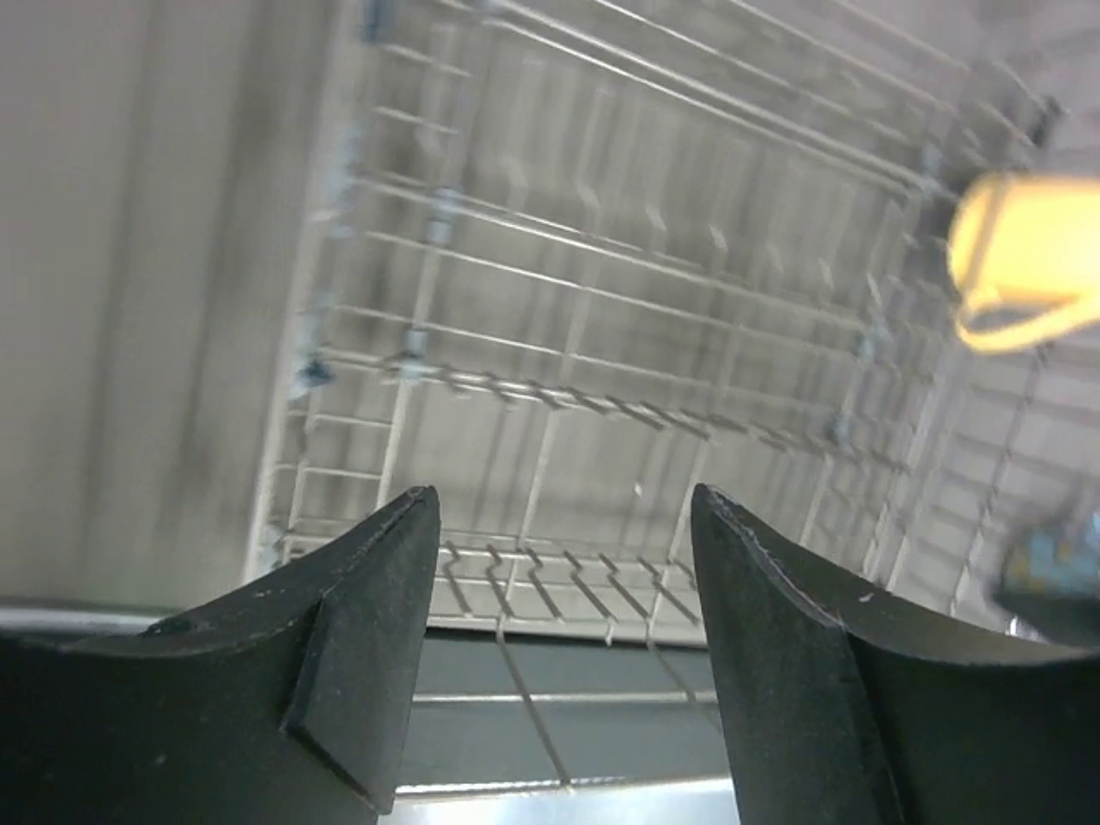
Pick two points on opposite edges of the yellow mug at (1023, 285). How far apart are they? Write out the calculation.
True size: about 10.8 cm
Edge pixels: (1023, 177), (1023, 348)
Apparent size = 348 - 177 = 171 px
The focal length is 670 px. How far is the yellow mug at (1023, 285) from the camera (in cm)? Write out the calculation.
Depth = focal length * true size / apparent size = 670 * 10.8 / 171 = 42.3 cm
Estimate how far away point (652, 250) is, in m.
0.43
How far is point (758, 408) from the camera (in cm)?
49.2
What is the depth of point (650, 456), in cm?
47.2
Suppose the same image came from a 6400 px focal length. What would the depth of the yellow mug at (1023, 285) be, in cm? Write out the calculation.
Depth = focal length * true size / apparent size = 6400 * 10.8 / 171 = 404.2 cm
